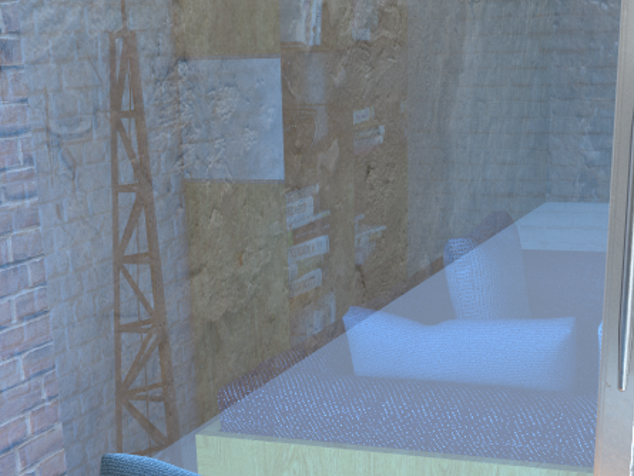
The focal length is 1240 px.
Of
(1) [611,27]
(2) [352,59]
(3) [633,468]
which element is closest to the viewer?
(3) [633,468]

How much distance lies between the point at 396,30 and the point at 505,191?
1.06ft

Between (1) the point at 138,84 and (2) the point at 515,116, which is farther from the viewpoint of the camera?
(1) the point at 138,84

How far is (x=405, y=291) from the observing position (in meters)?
2.27

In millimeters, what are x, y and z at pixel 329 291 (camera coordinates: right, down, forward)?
(24, 99, 2326)

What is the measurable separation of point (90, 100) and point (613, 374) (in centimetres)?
110

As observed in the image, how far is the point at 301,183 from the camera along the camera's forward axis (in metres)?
2.31

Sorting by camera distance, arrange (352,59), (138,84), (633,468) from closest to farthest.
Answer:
1. (633,468)
2. (352,59)
3. (138,84)

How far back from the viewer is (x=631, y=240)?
1988 millimetres

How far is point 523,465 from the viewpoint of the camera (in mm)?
2239

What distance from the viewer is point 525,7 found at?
2.13 meters

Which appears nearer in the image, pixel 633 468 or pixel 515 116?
pixel 633 468

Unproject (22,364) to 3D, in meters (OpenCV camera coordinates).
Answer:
(-0.62, 0.26, 2.61)

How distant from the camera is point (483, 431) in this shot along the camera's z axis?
7.40 feet

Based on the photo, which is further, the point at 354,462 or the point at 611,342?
the point at 354,462

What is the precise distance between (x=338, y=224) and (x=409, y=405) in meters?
0.35

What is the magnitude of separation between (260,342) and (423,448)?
0.37 meters

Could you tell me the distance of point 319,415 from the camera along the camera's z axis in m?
2.37

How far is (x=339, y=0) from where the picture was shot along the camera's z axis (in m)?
2.24

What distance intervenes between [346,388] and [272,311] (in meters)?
0.20

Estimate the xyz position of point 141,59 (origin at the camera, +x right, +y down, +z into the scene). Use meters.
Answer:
(-0.32, -0.32, 2.40)

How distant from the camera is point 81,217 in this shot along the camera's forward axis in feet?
8.19

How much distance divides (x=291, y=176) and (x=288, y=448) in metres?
0.52
